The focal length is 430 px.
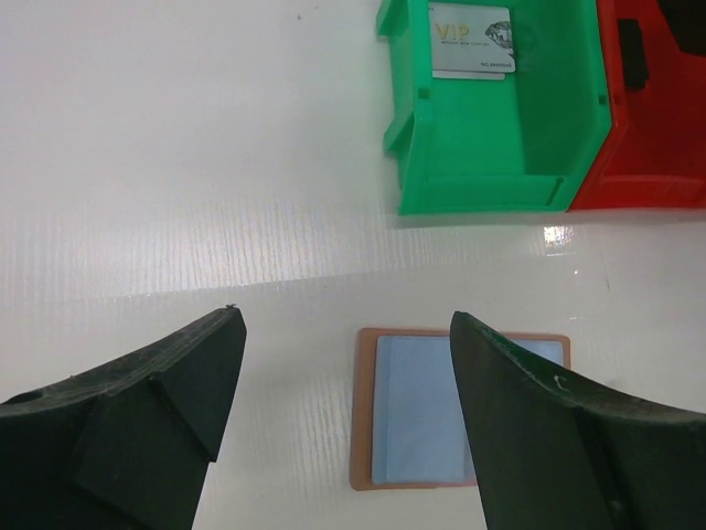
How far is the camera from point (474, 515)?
29.0cm

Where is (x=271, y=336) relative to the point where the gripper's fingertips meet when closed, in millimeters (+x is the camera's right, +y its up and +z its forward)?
(-45, -30, 134)

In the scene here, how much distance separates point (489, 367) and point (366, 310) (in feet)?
0.639

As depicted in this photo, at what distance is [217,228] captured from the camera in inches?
11.35

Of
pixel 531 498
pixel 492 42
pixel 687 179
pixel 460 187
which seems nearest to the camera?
pixel 531 498

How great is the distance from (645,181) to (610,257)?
6.4 centimetres

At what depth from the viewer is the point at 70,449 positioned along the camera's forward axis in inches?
2.51

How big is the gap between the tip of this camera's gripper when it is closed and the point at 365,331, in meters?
0.146

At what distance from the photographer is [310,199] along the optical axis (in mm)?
300

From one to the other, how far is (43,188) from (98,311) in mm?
86

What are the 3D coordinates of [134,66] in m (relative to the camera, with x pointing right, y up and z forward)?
(-0.143, 0.132, 0.295)

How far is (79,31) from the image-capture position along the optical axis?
29.2cm

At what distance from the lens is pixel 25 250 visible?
270 millimetres

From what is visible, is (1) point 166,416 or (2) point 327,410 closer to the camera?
(1) point 166,416

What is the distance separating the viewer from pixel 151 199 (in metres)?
0.285

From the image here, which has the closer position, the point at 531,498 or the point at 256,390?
the point at 531,498

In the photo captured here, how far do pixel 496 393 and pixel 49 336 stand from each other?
27.2cm

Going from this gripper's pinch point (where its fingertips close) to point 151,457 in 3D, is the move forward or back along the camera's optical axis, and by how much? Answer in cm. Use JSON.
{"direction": "back", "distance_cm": 6.2}

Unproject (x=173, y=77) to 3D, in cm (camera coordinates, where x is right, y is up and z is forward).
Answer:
(-11.8, 12.6, 29.8)

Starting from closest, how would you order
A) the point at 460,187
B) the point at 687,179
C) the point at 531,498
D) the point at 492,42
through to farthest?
the point at 531,498 → the point at 460,187 → the point at 687,179 → the point at 492,42

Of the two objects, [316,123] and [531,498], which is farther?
[316,123]

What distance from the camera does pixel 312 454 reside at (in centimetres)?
27.9

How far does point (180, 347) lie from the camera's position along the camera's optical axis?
106 millimetres

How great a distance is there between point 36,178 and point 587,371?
0.394 m

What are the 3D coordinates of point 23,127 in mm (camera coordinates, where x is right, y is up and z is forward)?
(-204, 86, 280)

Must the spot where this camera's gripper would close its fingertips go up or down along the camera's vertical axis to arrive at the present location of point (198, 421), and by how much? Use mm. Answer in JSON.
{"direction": "down", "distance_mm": 24}

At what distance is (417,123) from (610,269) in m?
0.202
